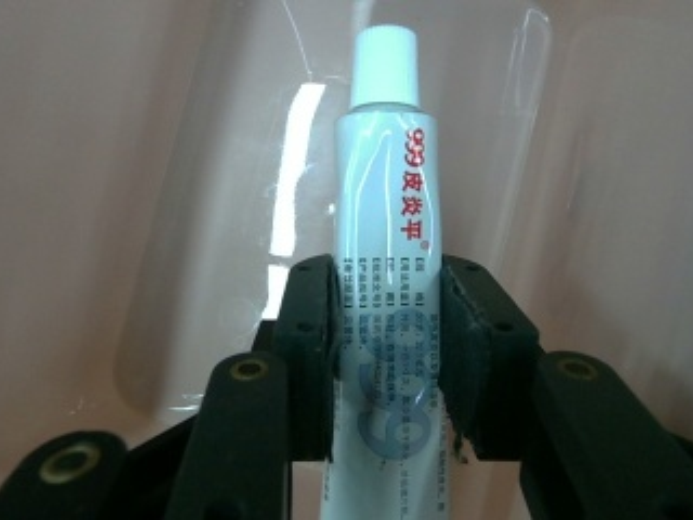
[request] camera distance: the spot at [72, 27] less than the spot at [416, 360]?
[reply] No.
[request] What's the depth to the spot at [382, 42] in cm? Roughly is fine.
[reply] 12 cm.
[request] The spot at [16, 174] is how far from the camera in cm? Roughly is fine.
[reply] 12 cm.
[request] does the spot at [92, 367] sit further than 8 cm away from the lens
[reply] Yes.
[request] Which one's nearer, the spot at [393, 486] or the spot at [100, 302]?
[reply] The spot at [393, 486].
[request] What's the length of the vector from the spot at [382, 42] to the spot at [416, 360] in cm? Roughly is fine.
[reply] 8 cm.
